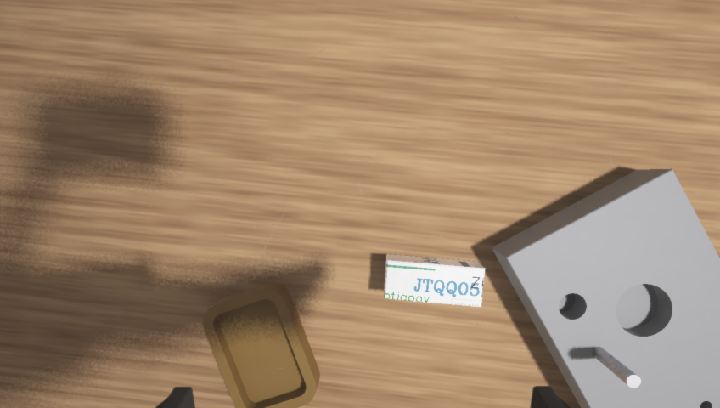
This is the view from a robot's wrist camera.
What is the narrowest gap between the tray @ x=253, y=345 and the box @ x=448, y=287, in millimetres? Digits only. 62
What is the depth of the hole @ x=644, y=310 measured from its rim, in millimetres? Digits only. 11
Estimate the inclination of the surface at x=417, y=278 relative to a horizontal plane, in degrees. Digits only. 0
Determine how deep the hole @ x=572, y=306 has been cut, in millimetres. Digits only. 12
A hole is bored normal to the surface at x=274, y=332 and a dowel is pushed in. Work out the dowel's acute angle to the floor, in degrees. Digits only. 90
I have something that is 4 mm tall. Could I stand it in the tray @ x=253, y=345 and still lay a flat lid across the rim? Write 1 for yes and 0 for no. 1
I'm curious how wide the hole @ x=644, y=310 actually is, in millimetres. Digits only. 31
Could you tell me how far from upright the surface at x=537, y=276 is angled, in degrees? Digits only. 90
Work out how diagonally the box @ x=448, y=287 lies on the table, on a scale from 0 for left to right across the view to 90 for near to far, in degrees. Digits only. 4
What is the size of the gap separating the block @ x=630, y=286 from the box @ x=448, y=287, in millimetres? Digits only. 12
